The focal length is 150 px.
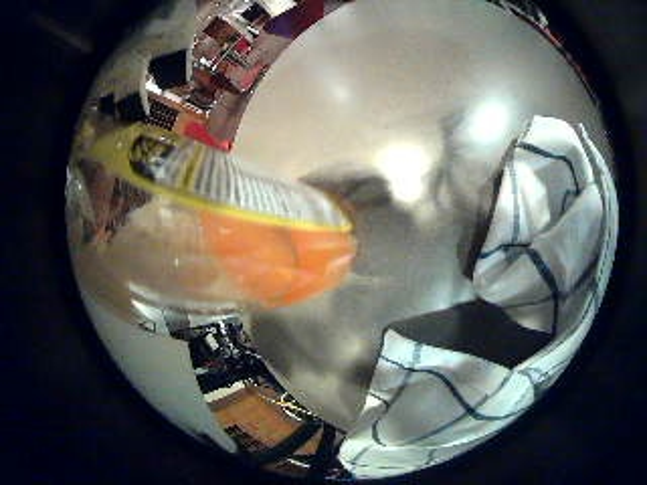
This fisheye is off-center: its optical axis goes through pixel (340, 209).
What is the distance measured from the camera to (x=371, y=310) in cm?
8.4

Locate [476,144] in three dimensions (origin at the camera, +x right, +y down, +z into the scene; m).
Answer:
(0.083, -0.037, 0.072)

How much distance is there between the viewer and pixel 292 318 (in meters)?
0.107

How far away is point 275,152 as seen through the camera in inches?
5.84

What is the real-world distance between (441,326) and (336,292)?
0.072m

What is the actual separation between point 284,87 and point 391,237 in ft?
0.779

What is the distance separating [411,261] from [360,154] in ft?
0.255

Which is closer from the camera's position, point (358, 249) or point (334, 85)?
point (358, 249)

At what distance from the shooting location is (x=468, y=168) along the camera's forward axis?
74mm

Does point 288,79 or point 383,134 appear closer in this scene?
point 383,134

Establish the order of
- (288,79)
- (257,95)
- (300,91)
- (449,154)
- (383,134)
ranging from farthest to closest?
1. (257,95)
2. (288,79)
3. (300,91)
4. (383,134)
5. (449,154)

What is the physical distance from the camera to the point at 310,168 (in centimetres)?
12.3

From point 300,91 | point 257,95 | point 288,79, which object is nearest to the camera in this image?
point 300,91

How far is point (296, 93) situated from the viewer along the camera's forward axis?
0.519ft

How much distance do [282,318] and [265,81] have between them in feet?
1.203

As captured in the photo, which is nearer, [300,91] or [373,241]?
[373,241]

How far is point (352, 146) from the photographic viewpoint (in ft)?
0.358

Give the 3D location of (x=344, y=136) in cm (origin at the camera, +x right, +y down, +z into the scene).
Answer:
(0.1, -5.3, 11.4)

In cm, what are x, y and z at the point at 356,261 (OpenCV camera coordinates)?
(0.8, 3.7, 9.4)

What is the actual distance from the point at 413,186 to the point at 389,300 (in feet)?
0.231

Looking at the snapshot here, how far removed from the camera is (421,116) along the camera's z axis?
90mm

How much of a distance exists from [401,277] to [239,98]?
2.274 metres

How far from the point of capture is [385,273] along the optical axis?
0.085 metres
